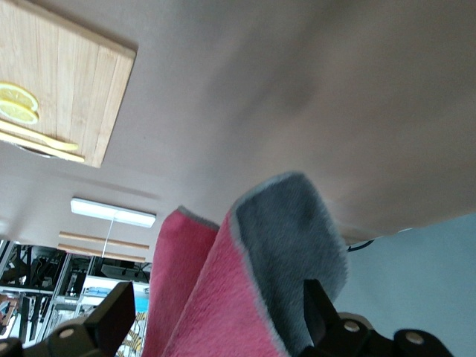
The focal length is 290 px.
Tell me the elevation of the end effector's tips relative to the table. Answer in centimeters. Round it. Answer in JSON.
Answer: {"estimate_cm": 29}
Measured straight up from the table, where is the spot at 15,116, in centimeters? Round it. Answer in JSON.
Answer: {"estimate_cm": 2}
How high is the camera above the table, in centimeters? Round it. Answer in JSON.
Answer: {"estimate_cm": 32}
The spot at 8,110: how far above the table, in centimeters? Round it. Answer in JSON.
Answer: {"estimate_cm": 2}
